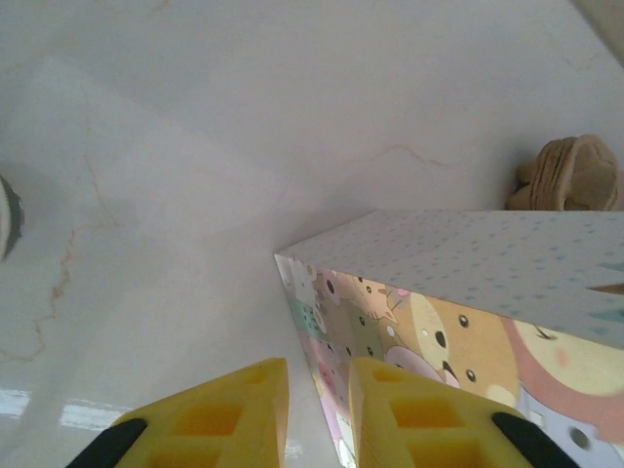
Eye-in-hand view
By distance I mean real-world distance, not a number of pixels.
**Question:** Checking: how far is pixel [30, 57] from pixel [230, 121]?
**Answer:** 4.9 in.

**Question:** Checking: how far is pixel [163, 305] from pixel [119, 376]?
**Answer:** 2.2 in.

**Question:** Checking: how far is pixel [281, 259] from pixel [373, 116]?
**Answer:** 6.2 in.

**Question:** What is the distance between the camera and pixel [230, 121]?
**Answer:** 11.3 in.

